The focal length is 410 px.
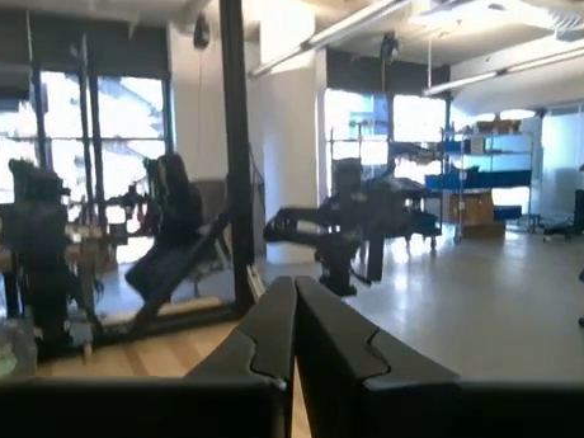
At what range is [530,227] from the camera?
560.0 centimetres

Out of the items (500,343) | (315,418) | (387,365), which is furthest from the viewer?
(500,343)

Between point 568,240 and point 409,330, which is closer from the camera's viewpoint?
point 409,330

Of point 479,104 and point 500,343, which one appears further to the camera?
point 479,104

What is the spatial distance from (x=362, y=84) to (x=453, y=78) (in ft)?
4.63

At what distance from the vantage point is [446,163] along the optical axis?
18.426ft

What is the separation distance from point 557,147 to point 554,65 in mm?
993

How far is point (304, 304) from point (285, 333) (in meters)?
0.02

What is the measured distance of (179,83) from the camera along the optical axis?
411.1 cm

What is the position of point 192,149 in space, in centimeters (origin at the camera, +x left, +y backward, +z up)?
(101.9, -412.8, 71.1)

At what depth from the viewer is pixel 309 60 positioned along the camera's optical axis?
14.784ft

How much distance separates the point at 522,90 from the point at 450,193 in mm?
1531

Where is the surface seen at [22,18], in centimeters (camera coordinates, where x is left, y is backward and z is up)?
(255.5, -369.1, 190.3)

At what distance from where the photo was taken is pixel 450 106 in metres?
5.73

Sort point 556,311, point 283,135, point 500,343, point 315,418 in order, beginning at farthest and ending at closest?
1. point 283,135
2. point 556,311
3. point 500,343
4. point 315,418

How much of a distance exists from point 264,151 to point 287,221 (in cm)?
364.3

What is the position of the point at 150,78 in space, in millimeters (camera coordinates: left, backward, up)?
(1461, -4135, 1452)

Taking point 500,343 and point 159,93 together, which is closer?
point 500,343

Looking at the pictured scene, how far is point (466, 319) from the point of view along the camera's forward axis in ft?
10.58

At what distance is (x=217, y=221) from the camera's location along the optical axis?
81.1 cm

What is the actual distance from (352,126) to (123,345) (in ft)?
15.84

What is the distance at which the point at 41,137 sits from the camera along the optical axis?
3653mm

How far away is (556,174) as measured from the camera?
5.35 m
